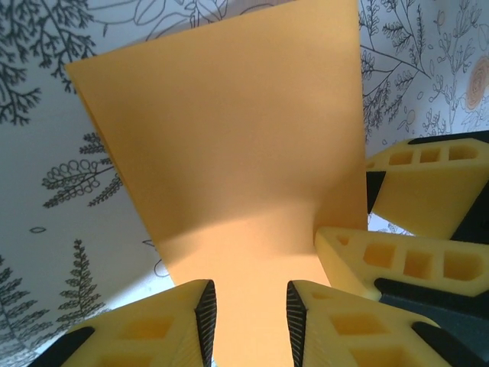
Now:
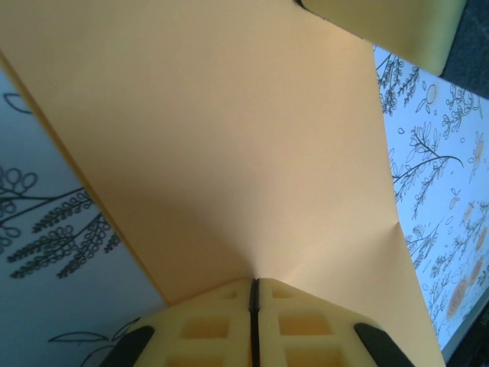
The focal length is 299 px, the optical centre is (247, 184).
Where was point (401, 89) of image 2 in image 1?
[387, 110]
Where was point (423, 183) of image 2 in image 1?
hidden
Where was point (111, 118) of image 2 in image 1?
[201, 105]
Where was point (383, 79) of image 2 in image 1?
[373, 101]
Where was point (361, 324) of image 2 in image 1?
on the gripper
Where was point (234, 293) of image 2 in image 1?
on the gripper
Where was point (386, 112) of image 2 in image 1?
[374, 125]
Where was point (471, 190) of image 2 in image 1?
hidden
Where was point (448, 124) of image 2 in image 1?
hidden
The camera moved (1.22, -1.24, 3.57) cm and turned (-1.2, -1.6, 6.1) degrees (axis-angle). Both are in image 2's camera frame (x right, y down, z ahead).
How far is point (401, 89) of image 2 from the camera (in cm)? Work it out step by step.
In image 1: (387, 110)
Lens distortion: small
Corrected for the turn = (387, 110) rotated by (1.2, 1.6, -6.1) degrees = (389, 87)
Shift in x = 389 - 401 = -12 px
Pixels from centre = 389 - 247 = 142 px
Depth = (focal length · move right - pixels from centre · move ahead) / shift = (299 · 1.22 - 142 · 3.57) / (-12) = (364.78 - 506.94) / (-12) = -142.16 / (-12) = 11.8 cm
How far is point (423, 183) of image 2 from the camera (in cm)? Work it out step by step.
In image 1: hidden, so can't triangulate
Depth ≈ 15.5 cm
